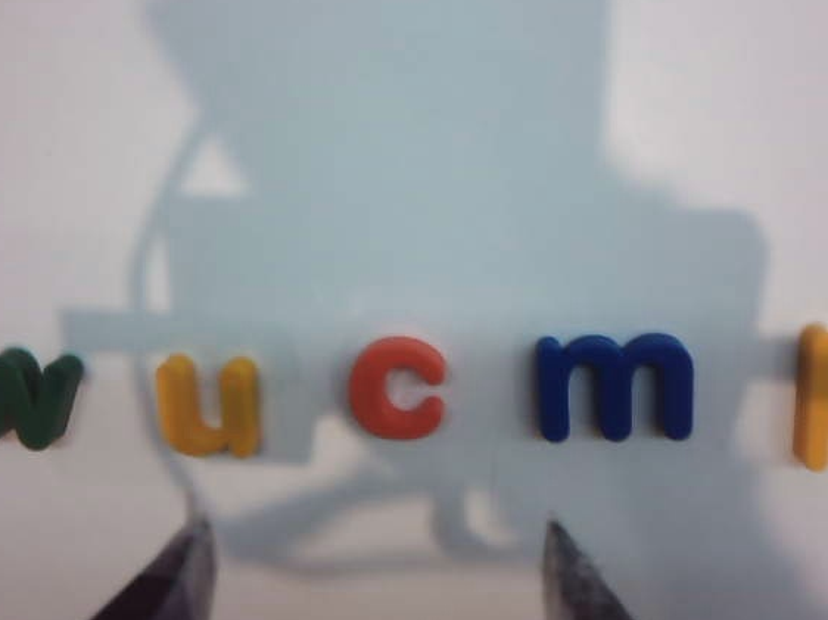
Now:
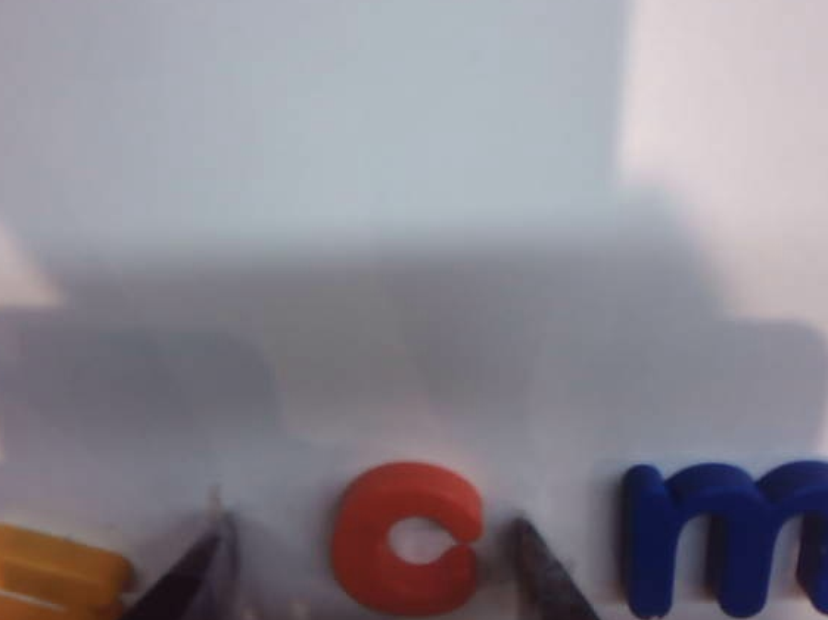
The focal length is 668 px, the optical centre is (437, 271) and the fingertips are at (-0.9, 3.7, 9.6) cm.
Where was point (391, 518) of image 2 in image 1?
[387, 366]
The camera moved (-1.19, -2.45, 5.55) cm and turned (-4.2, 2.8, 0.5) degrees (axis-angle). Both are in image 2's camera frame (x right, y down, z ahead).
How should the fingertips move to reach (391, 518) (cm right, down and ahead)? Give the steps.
Same point in image 1: (387, 366)
Lens distortion: small
Corrected for the turn = (387, 366) rotated by (4.2, -2.8, -0.5) degrees = (355, 317)
Shift in y = 317 − 518 = -201 px
Pixels from centre = 317 − 271 = 46 px
Depth = (focal length × move down − pixels from centre × move ahead) / shift = (668 × (-2.45) − 46 × 5.55) / (-201) = (-1636.6 − 255.3) / (-201) = -1891.9 / (-201) = 9.4 cm
Right of the camera = (x − centre x) × depth / focal length = (391 − 437) × 9.4 / 668 = -0.6 cm
Down from the camera = (y − centre y) × depth / focal length = (518 − 271) × 9.4 / 668 = 3.5 cm
From the fingertips = (right, down, depth) − fingertips = (-0.6, 3.5, 9.4) − (-0.9, 3.7, 9.6) = (0.3, -0.2, -0.2) cm
Between the fingers? yes
